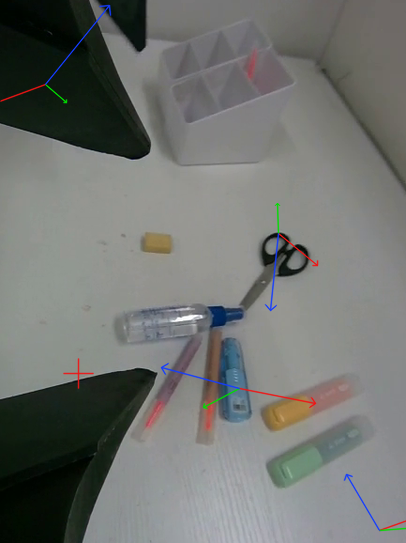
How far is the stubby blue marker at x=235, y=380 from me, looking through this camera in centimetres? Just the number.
37
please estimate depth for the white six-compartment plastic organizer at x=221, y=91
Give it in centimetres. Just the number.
57
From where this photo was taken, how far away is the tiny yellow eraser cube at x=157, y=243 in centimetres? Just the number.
45
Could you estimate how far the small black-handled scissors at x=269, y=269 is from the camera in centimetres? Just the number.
47
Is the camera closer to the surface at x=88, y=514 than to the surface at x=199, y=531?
yes
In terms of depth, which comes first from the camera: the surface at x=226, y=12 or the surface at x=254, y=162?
surface at x=254, y=162
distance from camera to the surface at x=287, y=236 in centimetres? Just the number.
51
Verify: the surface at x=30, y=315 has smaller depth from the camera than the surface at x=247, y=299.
yes
